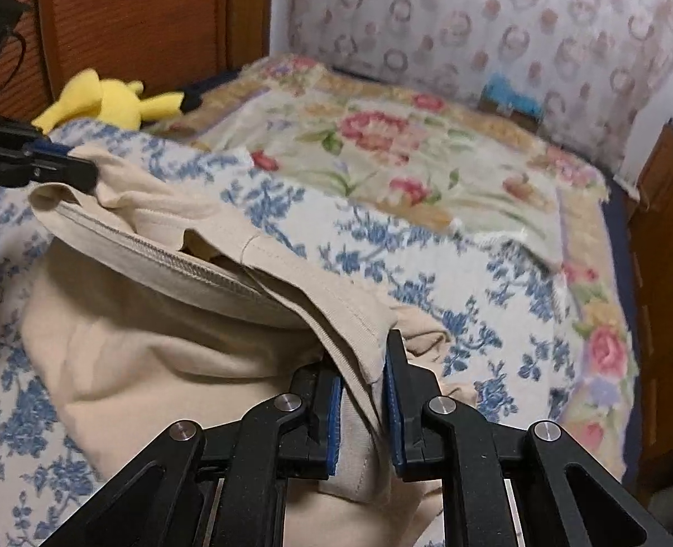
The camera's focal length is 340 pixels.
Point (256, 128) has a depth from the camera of 895 millimetres.
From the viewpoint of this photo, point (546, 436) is 60 millimetres away.
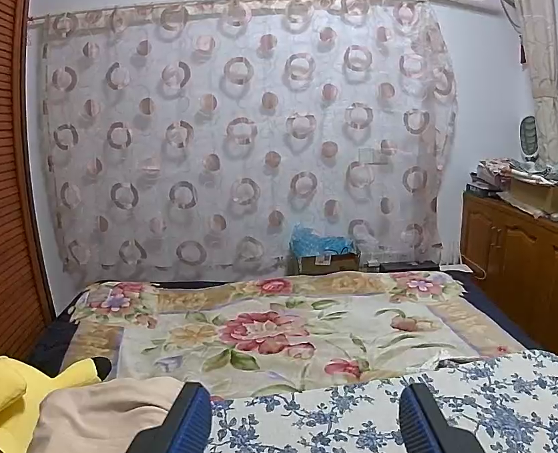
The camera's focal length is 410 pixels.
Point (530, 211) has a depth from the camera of 1648 millimetres.
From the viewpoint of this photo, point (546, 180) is 1536 millimetres away.
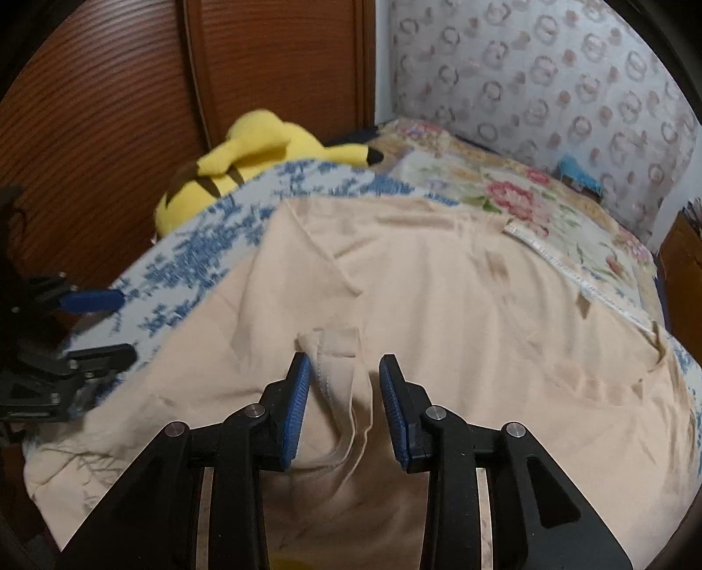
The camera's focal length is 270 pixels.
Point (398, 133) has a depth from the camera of 999 millimetres.
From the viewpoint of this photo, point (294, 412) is 83 millimetres away.
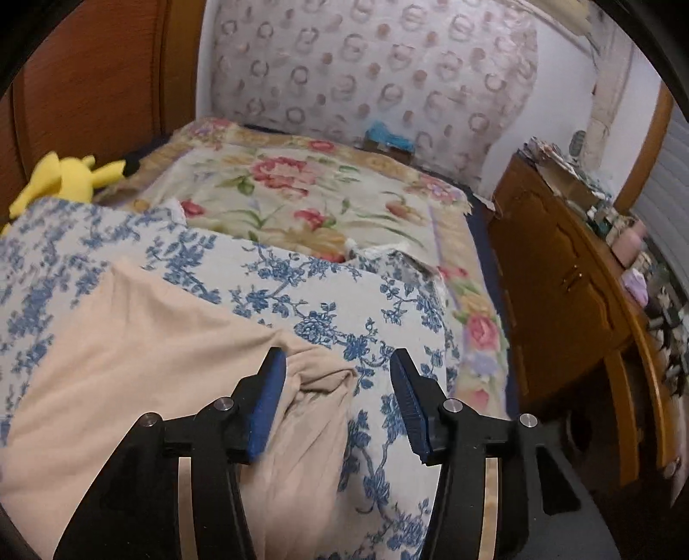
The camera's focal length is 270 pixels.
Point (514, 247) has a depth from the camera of 1320 millimetres.
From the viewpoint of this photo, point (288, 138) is 1096 millimetres away.
